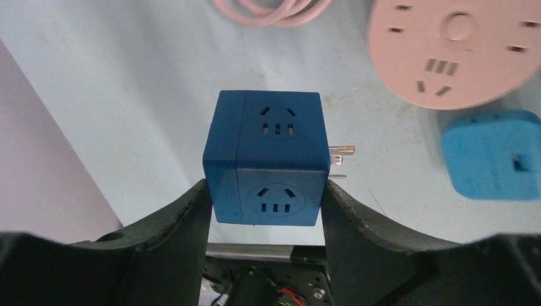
Compare the round pink socket hub with the blue cube plug at 265,155: which one is closer to the camera? Answer: Looks like the blue cube plug.
How wide is the blue cube plug at 265,155 from the gripper's point of view? Answer: Looks like 57 mm.
